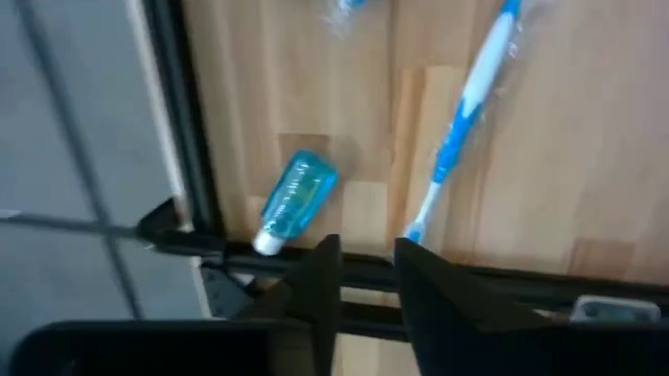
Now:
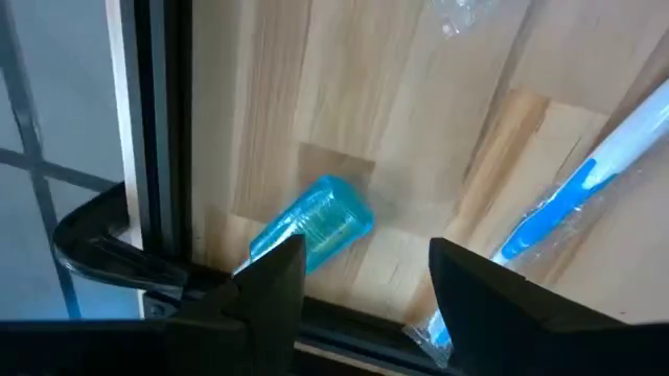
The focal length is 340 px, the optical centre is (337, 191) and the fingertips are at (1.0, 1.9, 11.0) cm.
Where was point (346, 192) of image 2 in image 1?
[315, 160]
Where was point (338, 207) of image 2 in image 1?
[311, 170]
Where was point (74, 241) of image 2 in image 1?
[151, 231]
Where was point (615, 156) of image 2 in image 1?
[473, 92]
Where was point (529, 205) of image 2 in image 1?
[438, 142]
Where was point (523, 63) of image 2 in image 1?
[399, 48]
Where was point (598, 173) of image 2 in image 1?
[469, 106]
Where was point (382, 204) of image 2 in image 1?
[342, 164]
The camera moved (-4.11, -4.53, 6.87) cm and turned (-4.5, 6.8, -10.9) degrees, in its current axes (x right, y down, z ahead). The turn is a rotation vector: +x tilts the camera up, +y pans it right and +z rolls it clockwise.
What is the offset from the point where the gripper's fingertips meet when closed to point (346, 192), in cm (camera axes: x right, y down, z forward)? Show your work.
Same point in image 1: (315, 160)
Lens distortion: small
Without the rotation = (315, 160) rotated by (4.5, -6.8, 10.9) degrees = (283, 125)
Parallax in y = 125 - 192 = -67 px
Pixels from centre = 125 - 191 = -66 px
Depth = (focal length · move down - pixels from centre · move ahead) / parallax = (340 · (-4.53) - (-66) · 6.87) / (-67) = (-1540.2 - (-453.42)) / (-67) = -1086.78 / (-67) = 16.2 cm
Right of the camera = (x - centre x) · depth / focal length = (346 - 337) · 16.2 / 340 = 0.4 cm
Down from the camera = (y - centre y) · depth / focal length = (192 - 191) · 16.2 / 340 = 0.0 cm
From the fingertips = (right, down, depth) - fingertips = (0.4, 0.0, 16.2) - (1.0, 1.9, 11.0) = (-0.6, -1.9, 5.2) cm
Between the fingers? no
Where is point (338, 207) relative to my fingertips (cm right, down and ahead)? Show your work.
Same point in image 1: (311, 170)
Lens distortion: small
Without the rotation = (311, 170) rotated by (4.5, -6.8, 10.9) degrees = (277, 134)
Parallax in y = 134 - 207 = -73 px
Pixels from centre = 134 - 191 = -57 px
Depth = (focal length · move down - pixels from centre · move ahead) / parallax = (340 · (-4.53) - (-57) · 6.87) / (-73) = (-1540.2 - (-391.59)) / (-73) = -1148.61 / (-73) = 15.7 cm
Right of the camera = (x - centre x) · depth / focal length = (338 - 337) · 15.7 / 340 = 0.0 cm
Down from the camera = (y - centre y) · depth / focal length = (207 - 191) · 15.7 / 340 = 0.7 cm
From the fingertips = (right, down, depth) - fingertips = (0.0, 0.7, 15.7) - (1.0, 1.9, 11.0) = (-1.0, -1.2, 4.7) cm
Between the fingers? no
